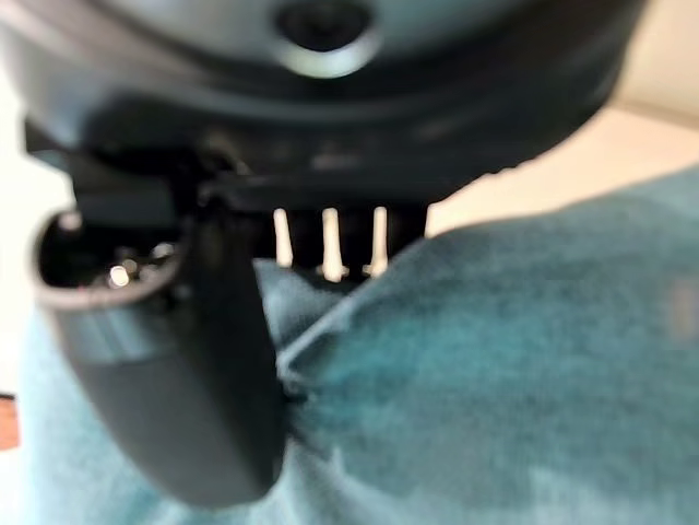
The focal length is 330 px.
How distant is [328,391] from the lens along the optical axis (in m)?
0.094

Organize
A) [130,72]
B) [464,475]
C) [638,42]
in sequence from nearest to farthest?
[130,72], [464,475], [638,42]

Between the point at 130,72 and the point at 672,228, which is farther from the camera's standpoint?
the point at 672,228

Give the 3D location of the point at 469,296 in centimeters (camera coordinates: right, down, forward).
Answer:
(3.5, 0.7, 9.6)

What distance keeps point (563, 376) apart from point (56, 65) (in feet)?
0.367

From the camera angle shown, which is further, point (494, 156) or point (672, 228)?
point (672, 228)

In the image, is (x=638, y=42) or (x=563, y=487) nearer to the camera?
(x=563, y=487)

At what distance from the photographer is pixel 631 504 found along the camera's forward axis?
7.4 centimetres

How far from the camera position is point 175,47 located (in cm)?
4.0

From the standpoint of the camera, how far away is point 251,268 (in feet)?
0.231

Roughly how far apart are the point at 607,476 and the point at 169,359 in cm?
9.8

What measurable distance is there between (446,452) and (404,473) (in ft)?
0.041

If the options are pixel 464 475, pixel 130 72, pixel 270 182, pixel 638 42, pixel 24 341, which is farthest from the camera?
pixel 638 42

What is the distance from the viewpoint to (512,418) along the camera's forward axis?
84mm

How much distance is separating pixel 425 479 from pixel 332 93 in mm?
92

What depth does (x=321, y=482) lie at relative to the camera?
0.298ft

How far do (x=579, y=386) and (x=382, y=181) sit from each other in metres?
0.070

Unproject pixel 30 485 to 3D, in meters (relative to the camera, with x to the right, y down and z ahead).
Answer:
(-0.101, 0.067, 0.103)

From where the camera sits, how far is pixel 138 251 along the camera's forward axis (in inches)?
2.42

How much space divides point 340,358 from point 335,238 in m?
0.050

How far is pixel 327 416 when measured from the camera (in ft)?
0.301

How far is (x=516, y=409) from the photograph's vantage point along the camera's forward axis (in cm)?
8.4

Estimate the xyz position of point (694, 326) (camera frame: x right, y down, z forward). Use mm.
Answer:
(85, 13, 80)
